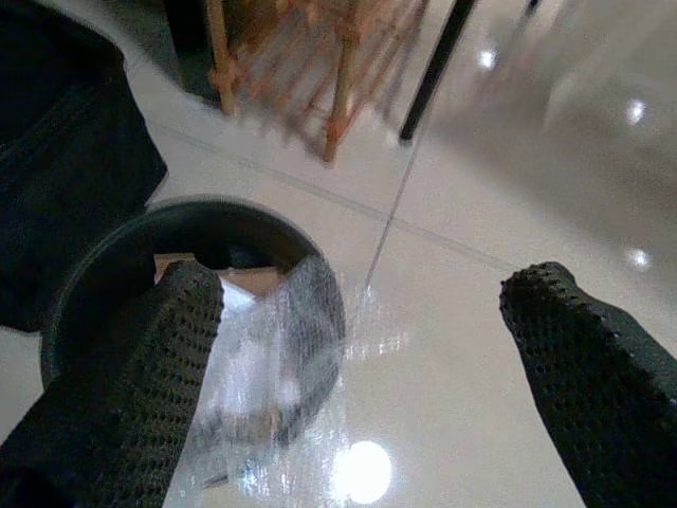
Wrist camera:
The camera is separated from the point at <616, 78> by 0.887 m.
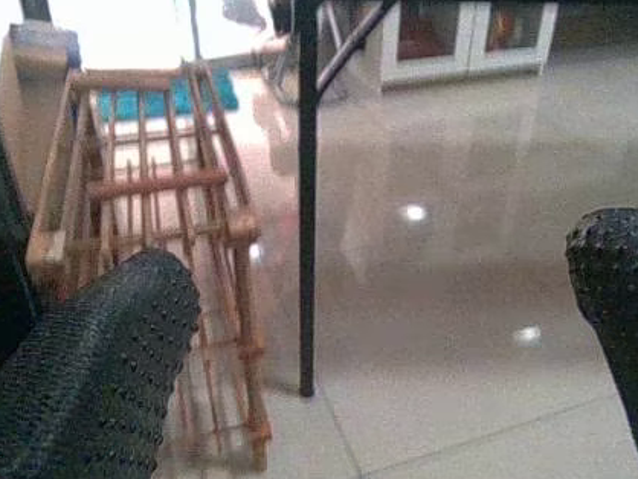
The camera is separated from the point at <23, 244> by 0.681 m.
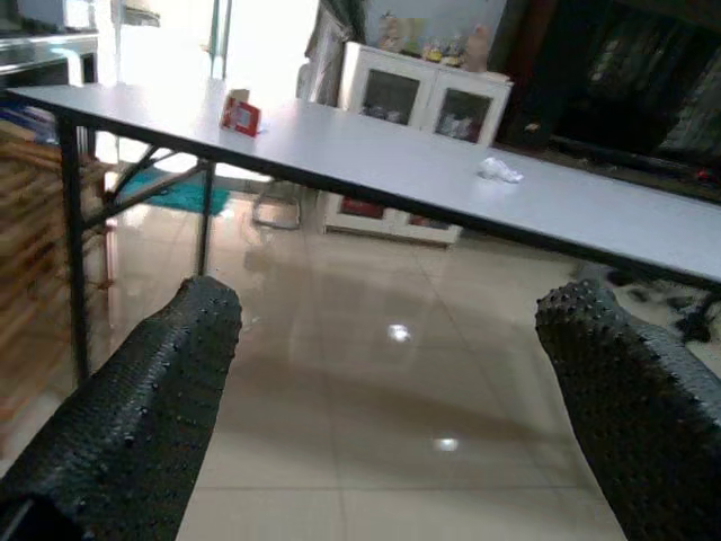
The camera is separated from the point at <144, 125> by 0.755 m.
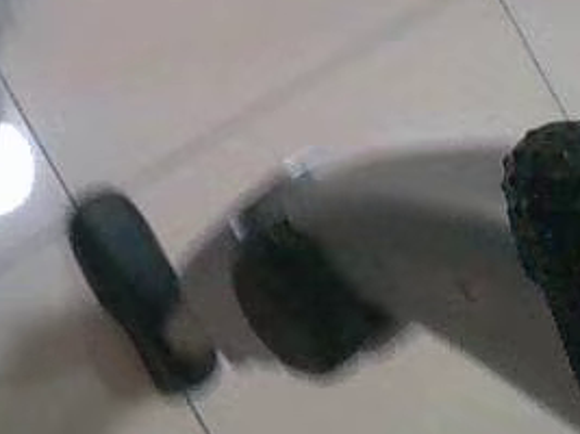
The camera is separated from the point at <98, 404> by 0.682 m.
